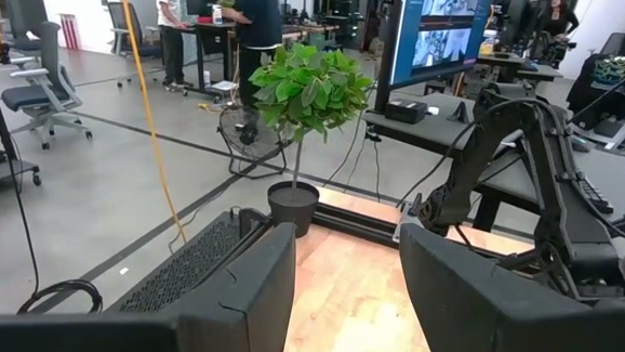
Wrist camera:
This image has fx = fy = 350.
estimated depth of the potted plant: 60 centimetres
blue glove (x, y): Not found
